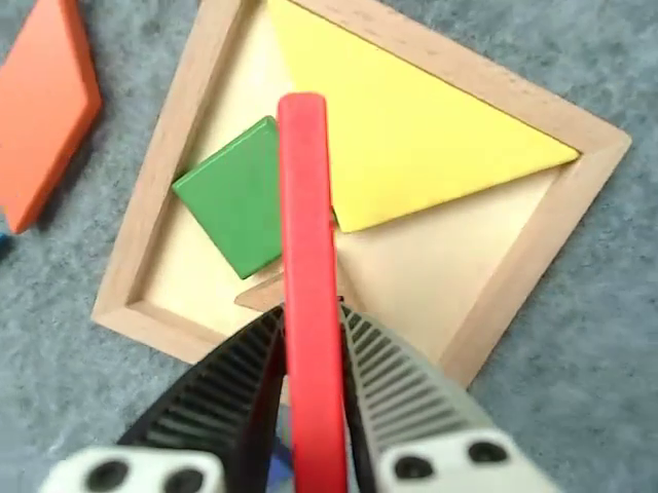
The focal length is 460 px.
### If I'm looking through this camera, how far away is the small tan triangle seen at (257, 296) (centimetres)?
The depth is 14 cm.

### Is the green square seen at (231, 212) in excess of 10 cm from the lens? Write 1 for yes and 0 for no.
1

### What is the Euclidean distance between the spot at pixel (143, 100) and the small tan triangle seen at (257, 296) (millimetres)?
68 mm or so.

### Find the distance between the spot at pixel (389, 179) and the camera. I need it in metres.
Depth: 0.13 m.

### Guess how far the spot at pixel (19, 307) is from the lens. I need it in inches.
Its depth is about 6 in.

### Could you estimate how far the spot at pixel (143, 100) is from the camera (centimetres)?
Roughly 14 cm from the viewpoint.

